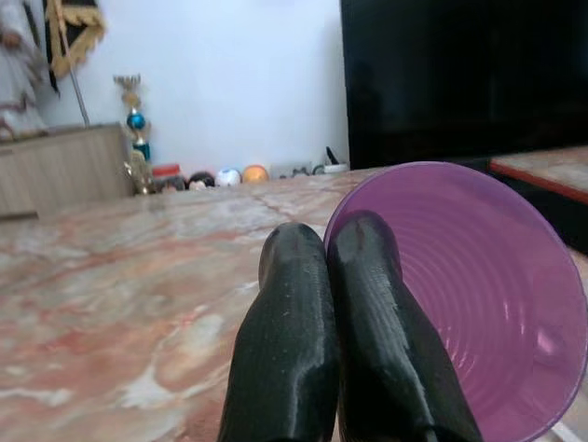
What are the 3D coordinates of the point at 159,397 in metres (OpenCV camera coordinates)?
(-0.099, 0.130, 0.278)

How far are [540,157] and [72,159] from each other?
1.251 metres

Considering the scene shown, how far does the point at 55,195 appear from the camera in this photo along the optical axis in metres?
1.009

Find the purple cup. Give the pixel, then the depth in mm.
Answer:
(482, 306), 128 mm

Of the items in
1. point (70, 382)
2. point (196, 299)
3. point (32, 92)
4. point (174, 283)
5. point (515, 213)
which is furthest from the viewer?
point (32, 92)

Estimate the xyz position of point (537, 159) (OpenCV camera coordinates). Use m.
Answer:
(0.549, -0.138, 0.842)

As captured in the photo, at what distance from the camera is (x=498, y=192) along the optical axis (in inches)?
4.56

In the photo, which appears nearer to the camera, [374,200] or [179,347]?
[374,200]

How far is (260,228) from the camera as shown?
0.599 metres

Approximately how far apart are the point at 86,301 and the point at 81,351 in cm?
10.7

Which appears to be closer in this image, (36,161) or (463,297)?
(463,297)

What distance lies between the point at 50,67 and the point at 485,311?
166.1 cm

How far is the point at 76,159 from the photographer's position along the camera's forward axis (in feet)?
3.694

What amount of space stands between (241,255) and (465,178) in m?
0.412

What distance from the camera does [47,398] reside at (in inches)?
11.50

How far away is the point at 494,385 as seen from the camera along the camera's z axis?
0.113 m

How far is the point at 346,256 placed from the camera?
0.083 metres

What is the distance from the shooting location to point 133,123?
54.67 inches
